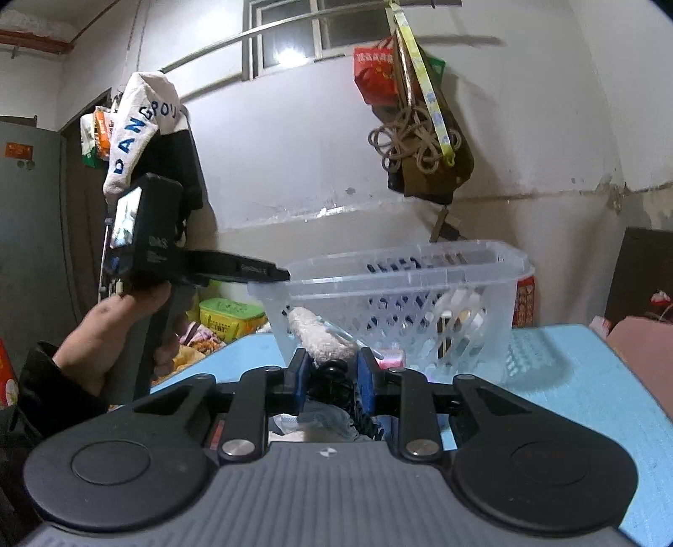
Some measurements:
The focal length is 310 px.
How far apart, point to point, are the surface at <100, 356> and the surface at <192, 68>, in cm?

165.6 centimetres

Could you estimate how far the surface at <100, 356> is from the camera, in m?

0.181 metres

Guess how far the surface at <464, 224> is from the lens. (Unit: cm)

107.0 centimetres

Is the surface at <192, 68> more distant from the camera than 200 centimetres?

No

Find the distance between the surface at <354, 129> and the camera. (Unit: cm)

110.6 centimetres

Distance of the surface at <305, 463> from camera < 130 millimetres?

Yes

